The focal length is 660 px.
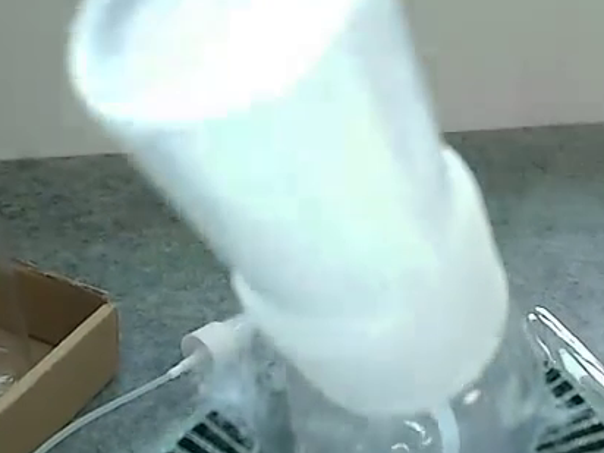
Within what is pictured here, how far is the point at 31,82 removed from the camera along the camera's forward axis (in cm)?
44.0

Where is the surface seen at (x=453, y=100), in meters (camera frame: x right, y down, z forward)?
(0.132, -0.109, 0.574)

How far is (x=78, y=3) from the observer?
425 mm

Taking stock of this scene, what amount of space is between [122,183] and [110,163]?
27 mm

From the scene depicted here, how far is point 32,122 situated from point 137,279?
16.8 cm

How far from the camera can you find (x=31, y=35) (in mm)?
425

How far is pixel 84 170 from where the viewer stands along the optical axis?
431mm

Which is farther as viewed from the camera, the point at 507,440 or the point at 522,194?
the point at 522,194

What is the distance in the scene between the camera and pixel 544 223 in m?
0.426

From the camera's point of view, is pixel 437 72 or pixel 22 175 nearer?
pixel 22 175

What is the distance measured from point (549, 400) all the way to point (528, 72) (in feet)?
1.790

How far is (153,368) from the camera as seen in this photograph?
300 mm

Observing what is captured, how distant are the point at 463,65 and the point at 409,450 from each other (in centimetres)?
51.1

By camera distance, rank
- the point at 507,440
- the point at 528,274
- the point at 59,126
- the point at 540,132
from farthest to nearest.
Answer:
the point at 540,132
the point at 59,126
the point at 528,274
the point at 507,440

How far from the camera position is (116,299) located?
1.103 feet

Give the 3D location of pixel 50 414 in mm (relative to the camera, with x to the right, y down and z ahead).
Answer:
(-100, 75, 267)

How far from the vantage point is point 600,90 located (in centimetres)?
63.2
